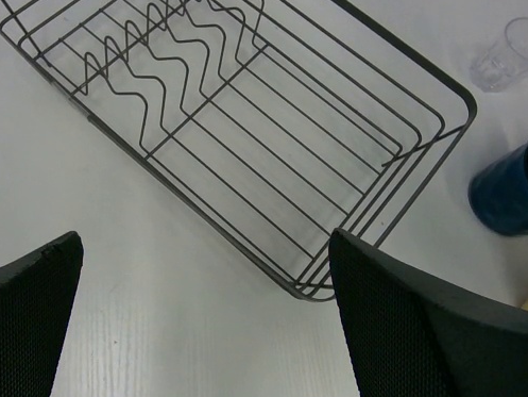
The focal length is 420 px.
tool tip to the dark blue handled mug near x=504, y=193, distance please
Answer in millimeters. I estimate 400 mm.
